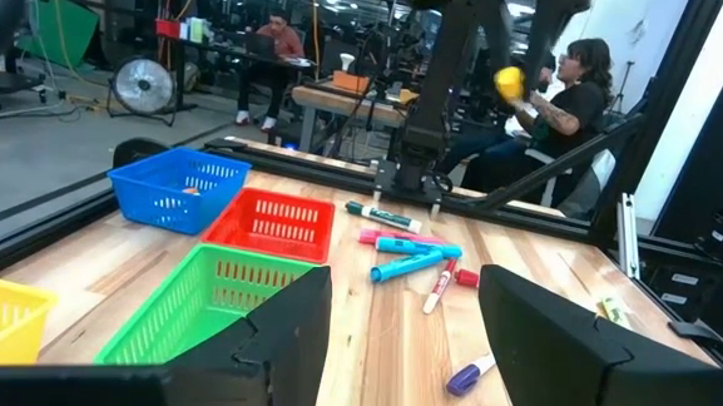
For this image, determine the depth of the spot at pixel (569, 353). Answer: Somewhere near 6.6 cm.
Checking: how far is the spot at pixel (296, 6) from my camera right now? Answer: Looks like 377.0 cm.
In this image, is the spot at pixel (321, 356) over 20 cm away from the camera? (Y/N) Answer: N
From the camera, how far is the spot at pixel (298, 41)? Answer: Roughly 348.4 cm from the viewpoint.
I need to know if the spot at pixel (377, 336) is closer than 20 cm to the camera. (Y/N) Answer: N
